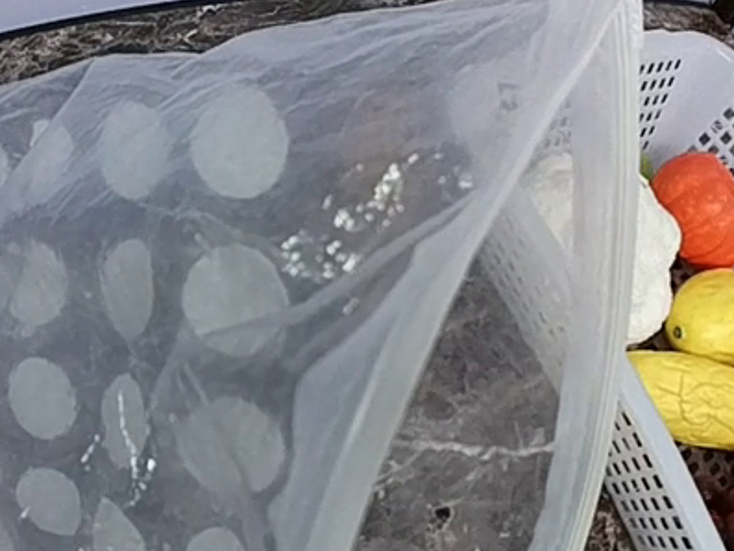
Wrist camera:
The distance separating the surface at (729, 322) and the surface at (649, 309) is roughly 5.5 cm.
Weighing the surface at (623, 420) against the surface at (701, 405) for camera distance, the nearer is the surface at (623, 420).
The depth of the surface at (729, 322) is 32.7 cm.
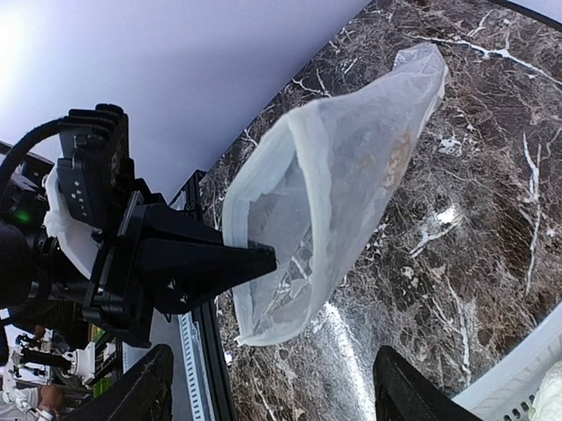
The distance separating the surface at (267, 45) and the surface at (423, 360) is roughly 64.1 cm.
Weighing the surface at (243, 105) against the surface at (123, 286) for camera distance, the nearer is the surface at (123, 286).
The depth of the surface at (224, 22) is 54.0 cm.
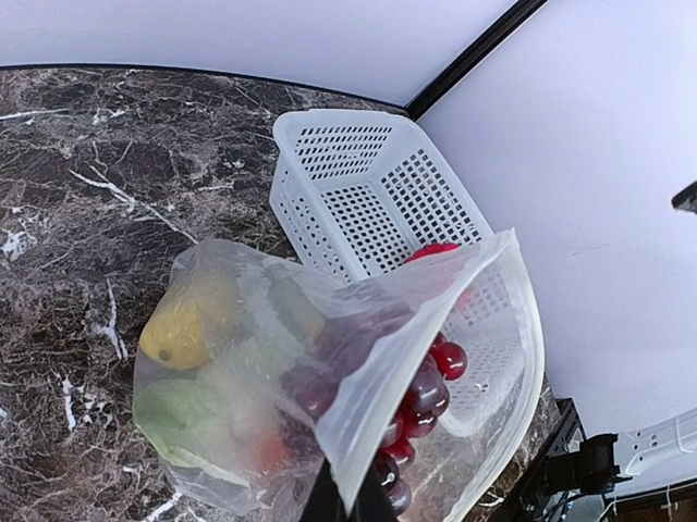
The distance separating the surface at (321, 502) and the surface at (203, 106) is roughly 47.2 cm.
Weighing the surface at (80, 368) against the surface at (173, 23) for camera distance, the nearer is the surface at (80, 368).
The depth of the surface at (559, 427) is 56.2 cm.
